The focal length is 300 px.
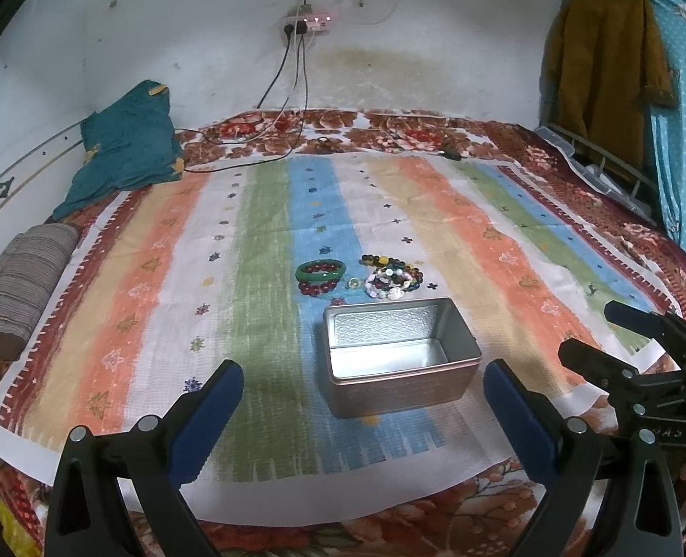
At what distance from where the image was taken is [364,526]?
0.568ft

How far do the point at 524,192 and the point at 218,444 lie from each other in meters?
0.966

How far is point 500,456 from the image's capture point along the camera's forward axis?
0.209 metres

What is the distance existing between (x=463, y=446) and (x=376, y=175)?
2.168ft

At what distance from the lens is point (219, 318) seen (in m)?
0.358

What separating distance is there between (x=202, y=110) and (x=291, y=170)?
0.600 m

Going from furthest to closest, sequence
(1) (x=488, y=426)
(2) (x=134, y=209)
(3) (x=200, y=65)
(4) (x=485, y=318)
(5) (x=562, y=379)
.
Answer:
(3) (x=200, y=65)
(2) (x=134, y=209)
(4) (x=485, y=318)
(5) (x=562, y=379)
(1) (x=488, y=426)

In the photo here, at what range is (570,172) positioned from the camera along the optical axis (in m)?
0.925

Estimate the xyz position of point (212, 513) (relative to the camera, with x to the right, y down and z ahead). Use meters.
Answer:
(-0.119, 0.203, 0.177)

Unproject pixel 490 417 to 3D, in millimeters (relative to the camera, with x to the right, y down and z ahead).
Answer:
(150, 143, 250)

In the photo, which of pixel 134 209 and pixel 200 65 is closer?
pixel 134 209

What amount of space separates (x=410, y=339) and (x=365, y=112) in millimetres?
990

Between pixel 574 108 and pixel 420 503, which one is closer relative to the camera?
pixel 420 503

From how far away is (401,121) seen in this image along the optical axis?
1013 mm

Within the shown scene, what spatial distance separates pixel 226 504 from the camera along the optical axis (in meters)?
0.186

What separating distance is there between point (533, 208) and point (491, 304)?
1.604 ft

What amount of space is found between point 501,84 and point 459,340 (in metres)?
1.334

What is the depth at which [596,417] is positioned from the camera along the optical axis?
8.97 inches

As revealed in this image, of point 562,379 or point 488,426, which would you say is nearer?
point 488,426

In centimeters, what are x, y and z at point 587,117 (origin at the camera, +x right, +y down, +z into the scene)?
(107.3, -73.5, 81.7)

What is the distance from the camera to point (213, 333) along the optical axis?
33.9 centimetres

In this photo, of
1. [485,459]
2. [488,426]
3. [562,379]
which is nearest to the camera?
[485,459]

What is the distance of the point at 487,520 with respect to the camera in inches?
6.31
